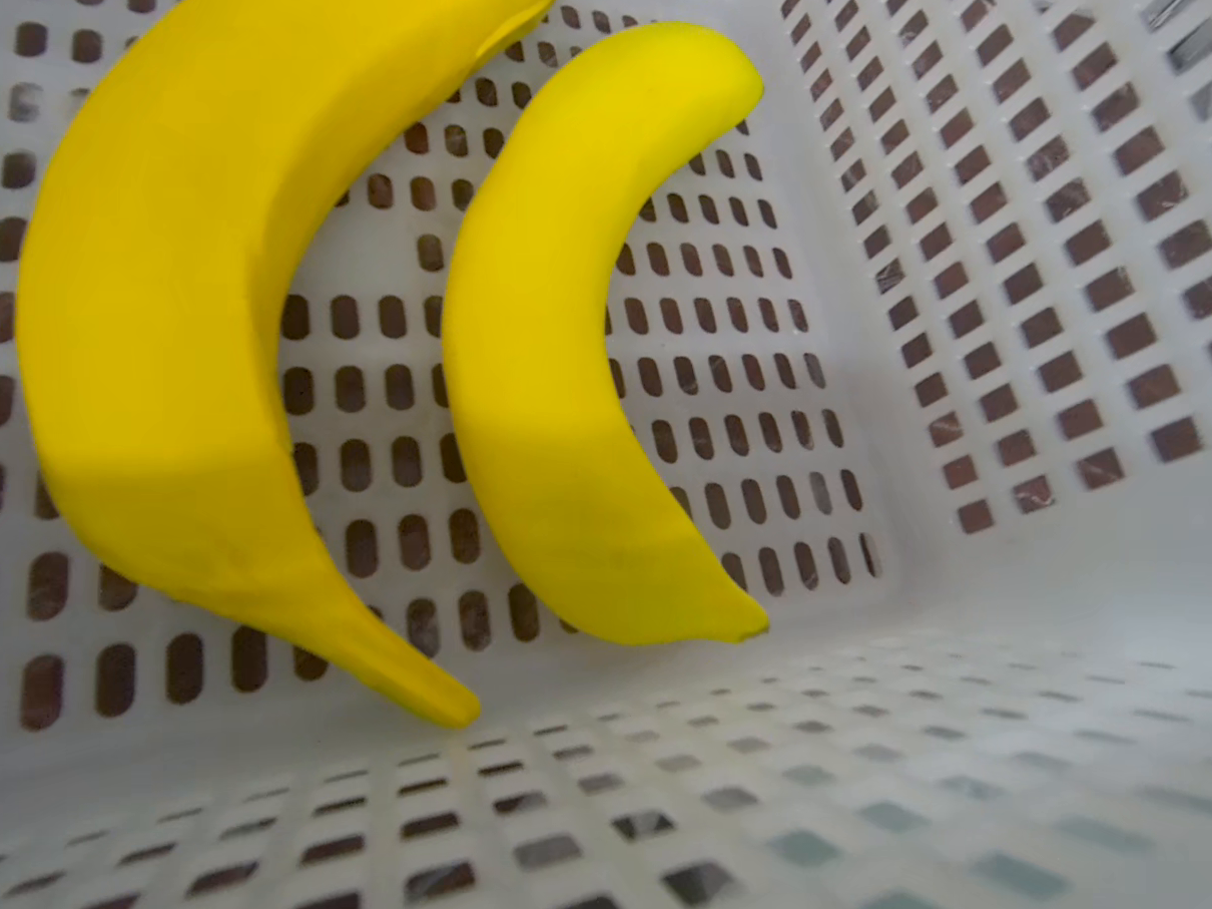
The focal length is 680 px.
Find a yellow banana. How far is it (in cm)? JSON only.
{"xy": [600, 540], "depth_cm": 13.2}
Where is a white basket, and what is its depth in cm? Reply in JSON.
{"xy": [1088, 261], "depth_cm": 14.1}
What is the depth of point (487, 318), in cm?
13.3
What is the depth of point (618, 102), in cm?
16.0
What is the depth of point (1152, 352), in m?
0.13
